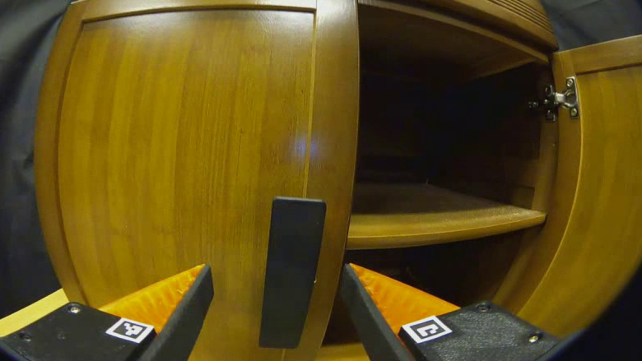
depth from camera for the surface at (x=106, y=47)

Maybe 12.3 centimeters.

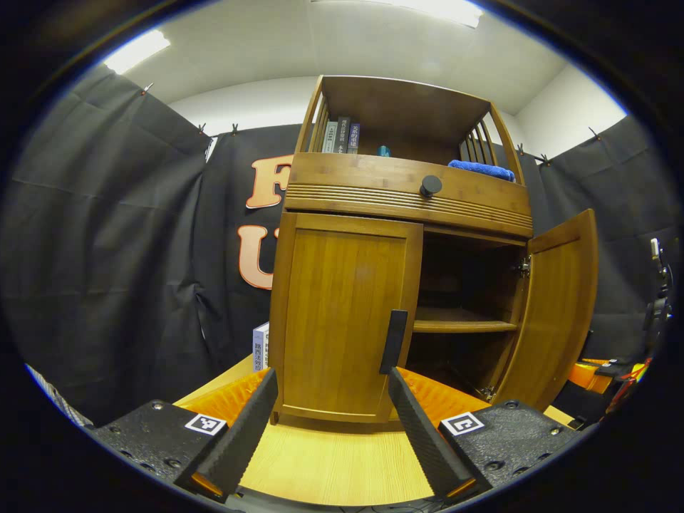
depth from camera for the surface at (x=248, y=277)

Maybe 95.9 centimeters.

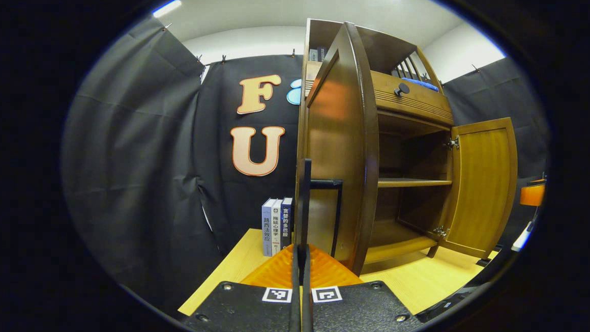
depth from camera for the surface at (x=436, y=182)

Maybe 36.3 centimeters.

